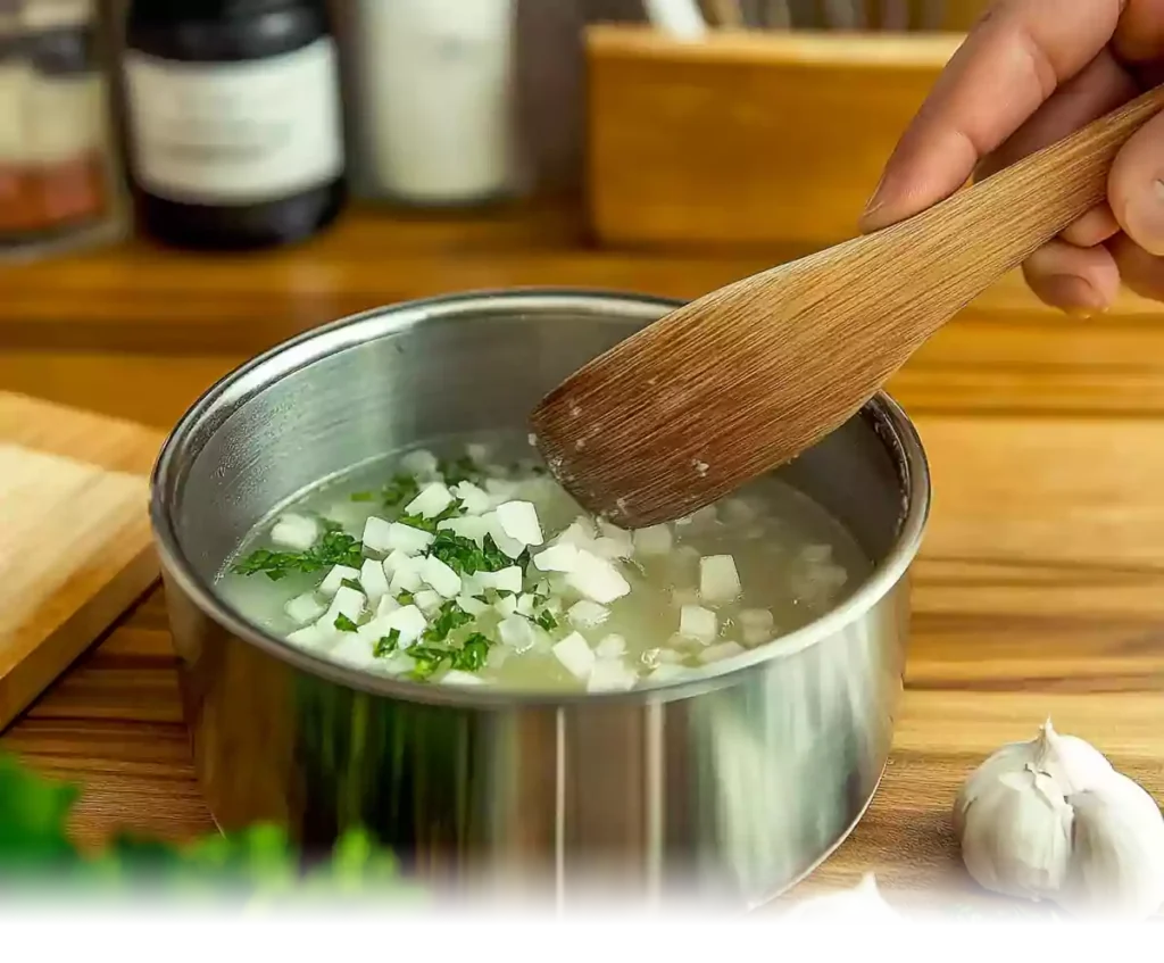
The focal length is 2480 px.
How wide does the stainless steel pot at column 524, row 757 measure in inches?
6.5 in.
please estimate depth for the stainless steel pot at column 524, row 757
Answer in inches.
19.7 in.
